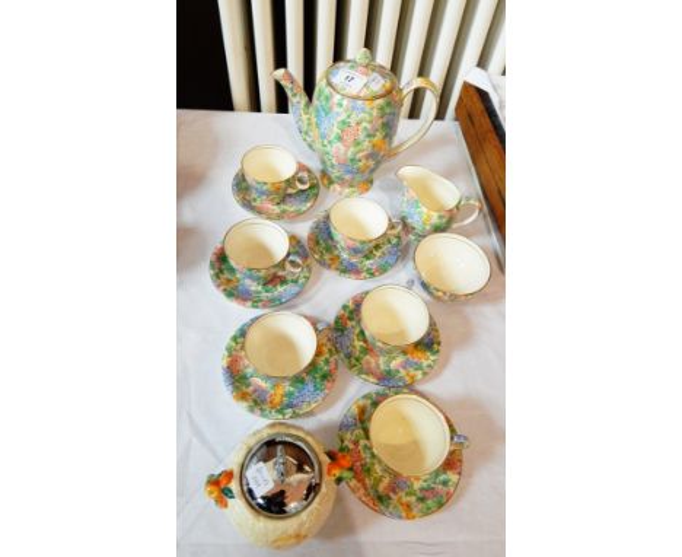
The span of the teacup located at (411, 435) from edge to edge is 9.3 centimetres.
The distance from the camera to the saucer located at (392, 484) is 57.9 centimetres.
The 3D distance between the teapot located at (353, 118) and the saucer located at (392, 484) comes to 36.7 centimetres.
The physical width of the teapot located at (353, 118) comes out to 15.9 centimetres.
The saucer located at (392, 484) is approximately 12.1 centimetres in width.
